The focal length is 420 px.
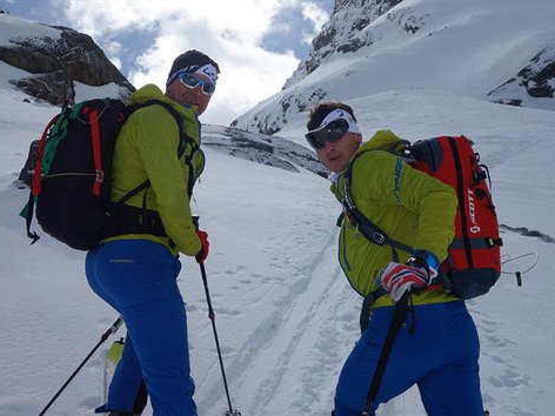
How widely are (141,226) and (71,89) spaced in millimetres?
1045

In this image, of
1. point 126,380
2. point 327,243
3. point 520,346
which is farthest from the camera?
point 327,243

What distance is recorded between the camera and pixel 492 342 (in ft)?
16.2

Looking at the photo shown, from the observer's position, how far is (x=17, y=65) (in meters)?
36.4

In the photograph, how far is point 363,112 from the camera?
42.4 metres

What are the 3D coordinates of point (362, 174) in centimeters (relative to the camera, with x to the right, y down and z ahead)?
(44, -17, 221)

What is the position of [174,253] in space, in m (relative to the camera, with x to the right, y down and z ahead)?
(-0.65, 0.28, 2.65)

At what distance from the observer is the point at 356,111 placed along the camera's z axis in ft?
140

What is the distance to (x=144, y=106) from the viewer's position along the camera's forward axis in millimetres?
2512

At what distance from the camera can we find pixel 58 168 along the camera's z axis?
7.44 feet

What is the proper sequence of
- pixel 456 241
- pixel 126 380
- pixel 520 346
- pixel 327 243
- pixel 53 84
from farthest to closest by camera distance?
pixel 53 84 > pixel 327 243 > pixel 520 346 > pixel 126 380 > pixel 456 241

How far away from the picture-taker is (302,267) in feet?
24.4

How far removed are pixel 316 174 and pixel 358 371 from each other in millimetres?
22527

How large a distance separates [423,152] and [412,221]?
0.39 metres

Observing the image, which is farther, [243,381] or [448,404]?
[243,381]

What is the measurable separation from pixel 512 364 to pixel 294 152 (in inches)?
922

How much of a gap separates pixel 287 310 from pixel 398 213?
3616mm

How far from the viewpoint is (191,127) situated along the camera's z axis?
266cm

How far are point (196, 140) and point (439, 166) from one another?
1444 mm

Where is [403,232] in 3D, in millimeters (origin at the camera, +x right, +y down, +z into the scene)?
(664, 126, 2242)

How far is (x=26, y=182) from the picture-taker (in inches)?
314

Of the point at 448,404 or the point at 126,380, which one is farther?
the point at 126,380
